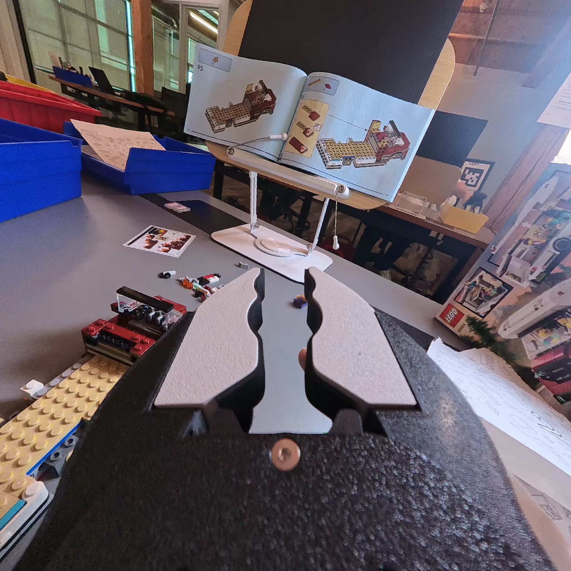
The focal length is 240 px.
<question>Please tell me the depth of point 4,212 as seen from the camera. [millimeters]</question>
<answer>340 mm</answer>
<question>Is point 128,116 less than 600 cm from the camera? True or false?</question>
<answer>true</answer>
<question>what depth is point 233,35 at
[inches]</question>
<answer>15.0 in</answer>
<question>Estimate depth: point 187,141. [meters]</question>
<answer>3.546 m</answer>
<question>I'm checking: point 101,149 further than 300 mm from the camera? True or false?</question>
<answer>true</answer>
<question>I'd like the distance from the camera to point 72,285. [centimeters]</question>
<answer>27.5 cm</answer>
